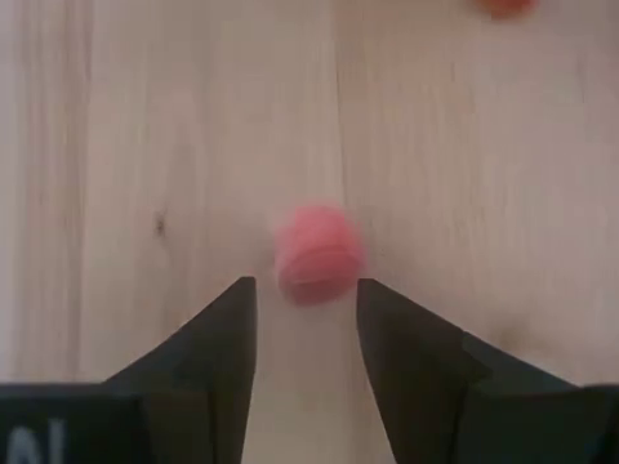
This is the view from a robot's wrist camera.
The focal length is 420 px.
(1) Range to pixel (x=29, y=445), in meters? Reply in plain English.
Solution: The camera sees pixel (x=29, y=445) at a depth of 0.035 m.
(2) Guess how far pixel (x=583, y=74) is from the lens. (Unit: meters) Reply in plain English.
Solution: The camera is separated from pixel (x=583, y=74) by 0.151 m.
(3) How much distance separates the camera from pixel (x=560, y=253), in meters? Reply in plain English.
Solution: The depth of pixel (x=560, y=253) is 0.142 m.
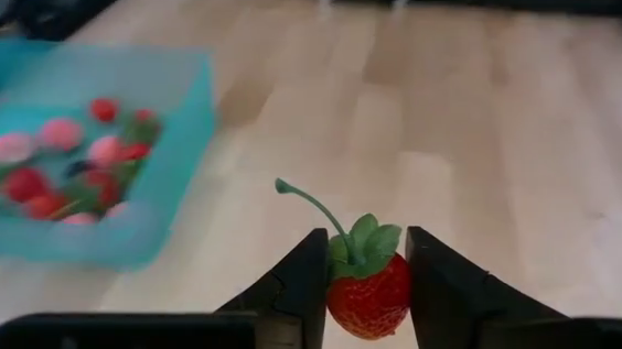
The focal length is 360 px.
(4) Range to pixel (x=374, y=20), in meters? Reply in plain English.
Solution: The camera sees pixel (x=374, y=20) at a depth of 0.494 m.
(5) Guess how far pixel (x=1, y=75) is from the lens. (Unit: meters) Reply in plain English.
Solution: The camera is separated from pixel (x=1, y=75) by 0.382 m.
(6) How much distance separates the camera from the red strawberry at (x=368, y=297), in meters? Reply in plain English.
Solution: The depth of the red strawberry at (x=368, y=297) is 0.089 m.
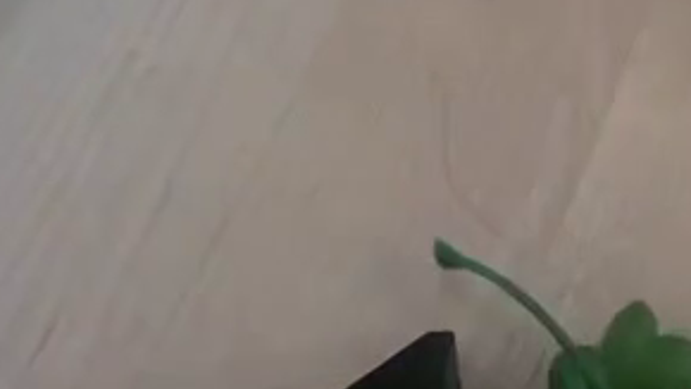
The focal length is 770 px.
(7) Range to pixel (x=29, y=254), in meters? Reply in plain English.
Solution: The camera sees pixel (x=29, y=254) at a depth of 0.117 m.
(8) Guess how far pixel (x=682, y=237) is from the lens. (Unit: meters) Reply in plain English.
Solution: The camera is separated from pixel (x=682, y=237) by 0.108 m.
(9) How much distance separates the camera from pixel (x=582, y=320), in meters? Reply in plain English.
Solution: The depth of pixel (x=582, y=320) is 0.105 m.
